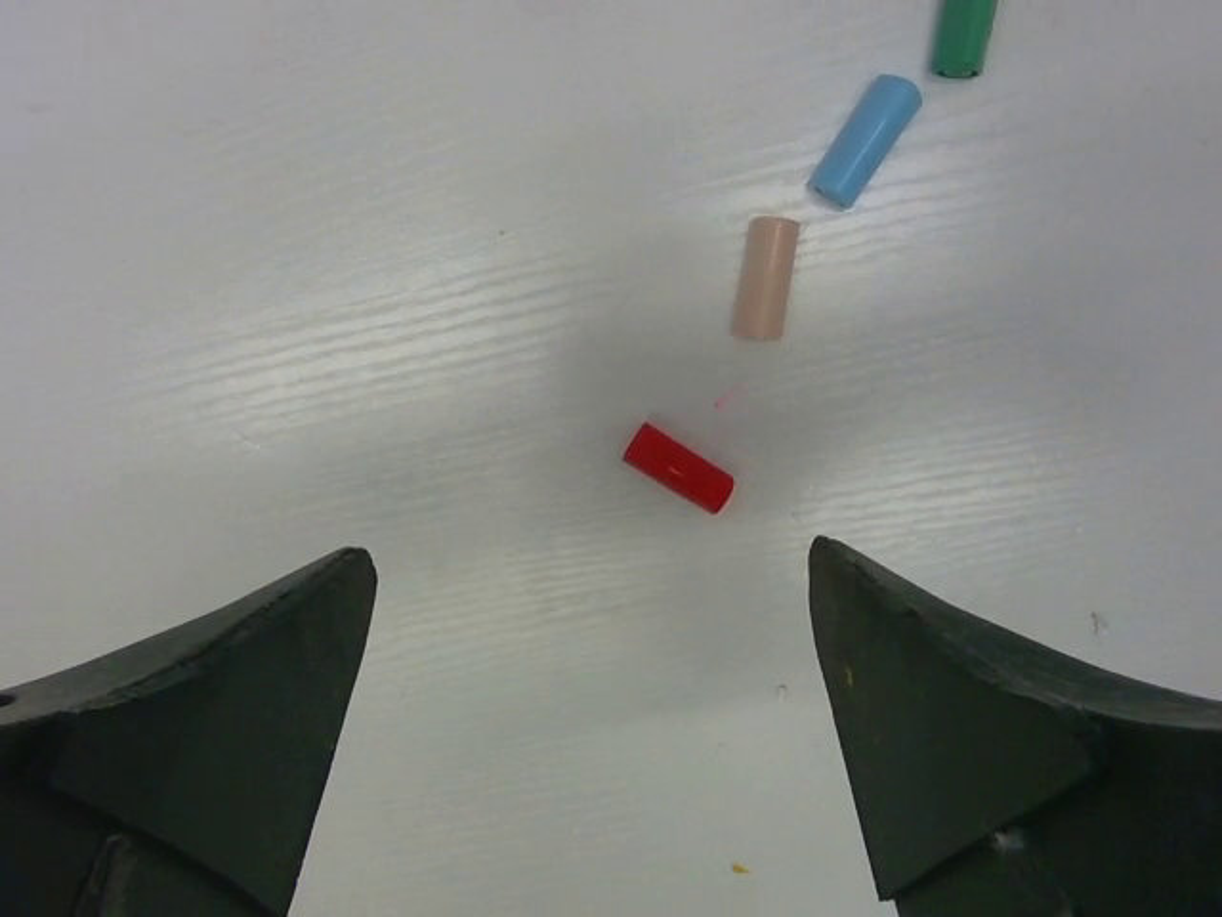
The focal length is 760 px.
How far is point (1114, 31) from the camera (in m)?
0.178
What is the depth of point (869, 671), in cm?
11.3
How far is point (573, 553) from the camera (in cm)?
22.1
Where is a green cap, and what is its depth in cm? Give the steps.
Location: (974, 33)
Opposite edges: (939, 32), (987, 42)
Apparent size = √((987 − 939)² + (42 − 32)²) = 49 px
Actual size ≈ 1.1 cm
Depth = focal length × actual size ÷ apparent size = 760 × 1.1 ÷ 49 = 17.1 cm
